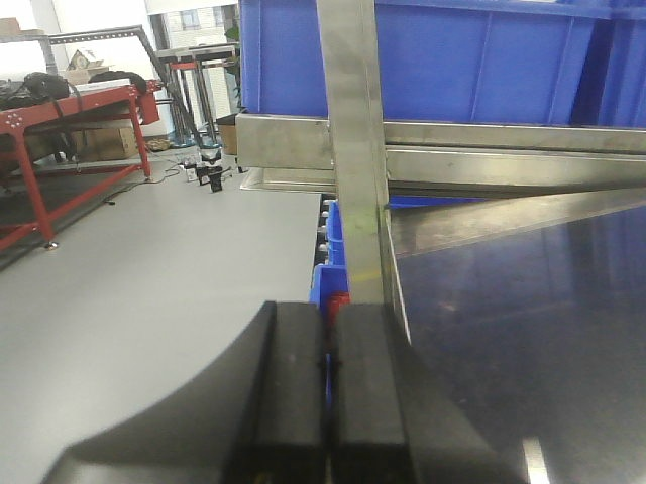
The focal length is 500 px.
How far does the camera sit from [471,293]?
0.410m

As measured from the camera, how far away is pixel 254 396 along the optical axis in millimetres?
78

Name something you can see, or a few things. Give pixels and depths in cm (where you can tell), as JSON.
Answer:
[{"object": "red-framed table", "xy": [71, 107]}, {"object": "steel upright post", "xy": [354, 150], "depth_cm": 60.3}]

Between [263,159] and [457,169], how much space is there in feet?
0.816

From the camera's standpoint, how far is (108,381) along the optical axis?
144.0 centimetres

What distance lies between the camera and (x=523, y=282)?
1.372ft

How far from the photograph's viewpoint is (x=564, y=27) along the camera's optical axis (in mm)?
625

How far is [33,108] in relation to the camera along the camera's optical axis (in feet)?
8.248

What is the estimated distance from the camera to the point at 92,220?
2854 mm

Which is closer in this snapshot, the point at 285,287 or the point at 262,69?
the point at 262,69

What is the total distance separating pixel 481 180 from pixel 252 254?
1.639 meters

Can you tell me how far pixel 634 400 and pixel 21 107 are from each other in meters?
2.891

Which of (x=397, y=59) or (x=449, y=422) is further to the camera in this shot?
(x=397, y=59)

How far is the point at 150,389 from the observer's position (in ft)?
4.541

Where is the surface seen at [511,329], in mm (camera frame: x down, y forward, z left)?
(80, 360, -144)

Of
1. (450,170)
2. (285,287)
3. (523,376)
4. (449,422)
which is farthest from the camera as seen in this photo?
(285,287)

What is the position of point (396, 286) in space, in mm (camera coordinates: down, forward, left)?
(62, 453, -78)

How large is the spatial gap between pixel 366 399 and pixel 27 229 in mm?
2812
